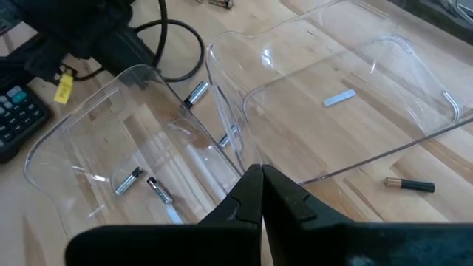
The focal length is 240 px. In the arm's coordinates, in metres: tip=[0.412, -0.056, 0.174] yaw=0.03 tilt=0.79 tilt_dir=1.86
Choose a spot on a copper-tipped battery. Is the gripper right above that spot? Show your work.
Copper-tipped battery: pixel (400, 183)
Where the gripper would land: (291, 210)
Gap right in the image ≈ 0.116 m
Gap up in the image ≈ 0.025 m
Image right, in the arm's axes = (cos(yaw), sin(yaw)) = (cos(0.03), sin(0.03)) = (1.000, 0.030)
Image up, in the arm's axes = (-sin(yaw), cos(yaw)) = (-0.030, 1.000)
Move = gap right · image right + gap up · image up = 0.116 · (1.000, 0.030) + 0.025 · (-0.030, 1.000) = (0.115, 0.028) m
New position = tip + move = (0.412, -0.056) + (0.115, 0.028) = (0.527, -0.028) m
Distance to move = √(0.115² + 0.028²) = 0.118 m
Lined up (within 0.02 m)? 0.118 ≥ 0.02, so no
